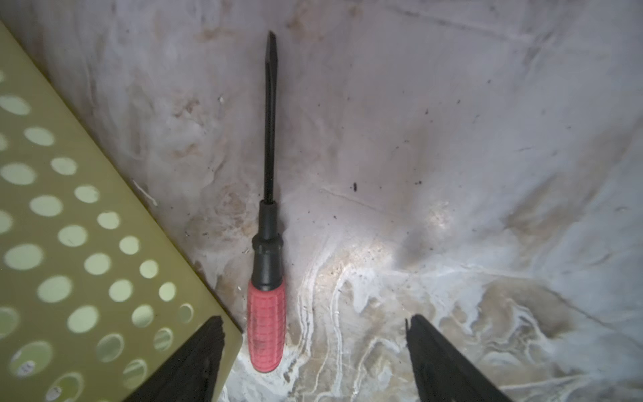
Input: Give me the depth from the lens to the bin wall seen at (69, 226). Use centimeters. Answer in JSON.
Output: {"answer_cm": 9.7}
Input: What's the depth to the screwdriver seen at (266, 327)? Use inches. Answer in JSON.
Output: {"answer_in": 4.7}
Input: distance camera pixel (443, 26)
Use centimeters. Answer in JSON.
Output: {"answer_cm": 8.1}
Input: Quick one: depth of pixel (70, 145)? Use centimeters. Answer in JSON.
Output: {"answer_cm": 11.1}
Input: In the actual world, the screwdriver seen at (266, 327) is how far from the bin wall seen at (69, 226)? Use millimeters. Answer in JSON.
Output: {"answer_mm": 98}
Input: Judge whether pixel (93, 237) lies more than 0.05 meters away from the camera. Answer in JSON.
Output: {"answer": true}
